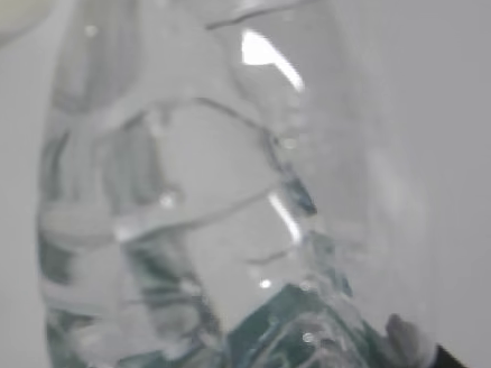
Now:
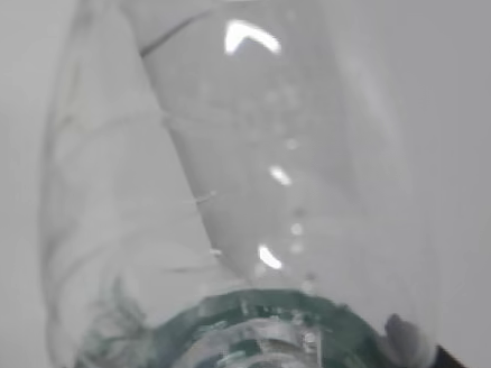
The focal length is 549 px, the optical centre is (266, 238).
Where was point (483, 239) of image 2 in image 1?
[460, 306]
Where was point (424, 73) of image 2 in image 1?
[447, 136]
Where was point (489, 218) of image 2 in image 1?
[471, 288]
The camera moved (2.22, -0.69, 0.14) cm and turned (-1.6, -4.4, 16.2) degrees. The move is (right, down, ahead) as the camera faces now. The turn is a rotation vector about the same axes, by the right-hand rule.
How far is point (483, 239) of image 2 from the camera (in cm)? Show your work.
Same point in image 1: (460, 306)
Lens distortion: small
Corrected for the turn = (460, 306) rotated by (1.6, 4.4, -16.2) degrees = (518, 228)
Parallax in x = 518 - 483 = 35 px
Pixels from centre = 518 - 266 = 252 px
Depth = (focal length × move right - pixels from centre × move ahead) / parallax = (549 × 2.22 - 252 × 0.14) / 35 = (1218.78 - 35.28) / 35 = 1183.5 / 35 = 33.8 cm
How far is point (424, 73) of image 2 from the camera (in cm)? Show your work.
Same point in image 1: (447, 136)
Lens distortion: small
Corrected for the turn = (447, 136) rotated by (1.6, 4.4, -16.2) degrees = (456, 63)
Parallax in x = 456 - 424 = 32 px
Pixels from centre = 456 - 266 = 190 px
Depth = (focal length × move right - pixels from centre × move ahead) / parallax = (549 × 2.22 - 190 × 0.14) / 32 = (1218.78 - 26.6) / 32 = 1192.18 / 32 = 37.3 cm
